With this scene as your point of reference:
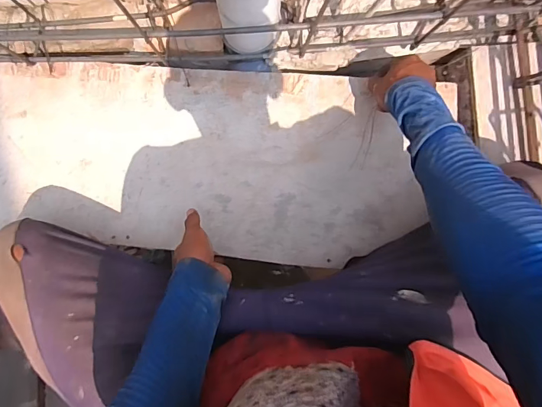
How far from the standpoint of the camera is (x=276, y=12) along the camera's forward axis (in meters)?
0.522

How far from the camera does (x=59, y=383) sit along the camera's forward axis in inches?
17.99

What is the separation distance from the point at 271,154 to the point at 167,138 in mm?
175

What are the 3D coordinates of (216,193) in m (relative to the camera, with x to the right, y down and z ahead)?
(-0.091, -0.017, 0.621)

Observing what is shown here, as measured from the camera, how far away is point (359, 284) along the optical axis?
0.507 m

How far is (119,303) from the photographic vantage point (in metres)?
0.484

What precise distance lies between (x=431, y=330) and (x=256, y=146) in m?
0.342

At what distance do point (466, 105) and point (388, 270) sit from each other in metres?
0.329

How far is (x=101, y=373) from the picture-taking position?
0.454 meters

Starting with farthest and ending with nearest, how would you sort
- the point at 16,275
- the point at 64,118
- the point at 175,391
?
the point at 64,118 → the point at 16,275 → the point at 175,391

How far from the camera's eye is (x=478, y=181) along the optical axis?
0.406 meters

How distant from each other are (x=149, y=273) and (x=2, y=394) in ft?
3.215

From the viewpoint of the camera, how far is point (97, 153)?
2.012 ft

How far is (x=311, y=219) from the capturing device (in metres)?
0.633

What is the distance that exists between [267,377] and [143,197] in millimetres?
363

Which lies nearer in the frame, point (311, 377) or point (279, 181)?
point (311, 377)

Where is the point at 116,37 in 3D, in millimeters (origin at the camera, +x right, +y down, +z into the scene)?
(-272, -293, 625)

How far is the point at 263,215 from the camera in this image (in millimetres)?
627

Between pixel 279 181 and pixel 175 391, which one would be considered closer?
pixel 175 391

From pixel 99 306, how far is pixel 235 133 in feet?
1.079

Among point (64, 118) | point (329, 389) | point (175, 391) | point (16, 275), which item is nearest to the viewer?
point (329, 389)

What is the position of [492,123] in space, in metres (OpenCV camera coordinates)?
(0.326, -0.124, 0.629)
